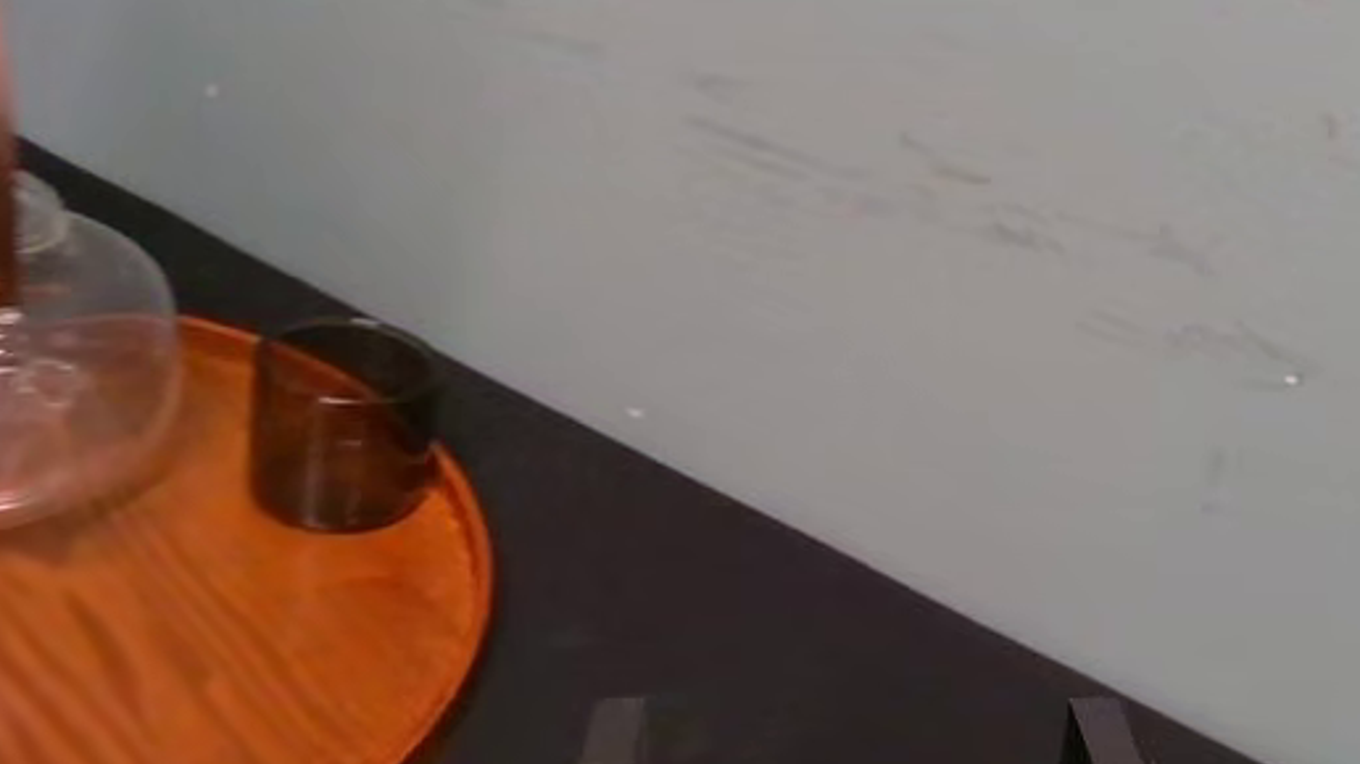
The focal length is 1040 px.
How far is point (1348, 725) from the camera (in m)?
0.43
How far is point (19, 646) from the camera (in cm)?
30.4
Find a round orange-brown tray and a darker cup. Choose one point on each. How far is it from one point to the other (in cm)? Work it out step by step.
Round orange-brown tray: pixel (214, 686), depth: about 31.2 cm
Darker cup: pixel (359, 375), depth: about 41.2 cm
Difference in the image plane: about 9.9 cm
Depth difference = 41.2 - 31.2 = 10.0 cm
Total distance = sqrt(difference in the image plane^2 + depth difference^2) = sqrt(9.9^2 + 10.0^2) = 14.1 cm
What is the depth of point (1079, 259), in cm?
41.6
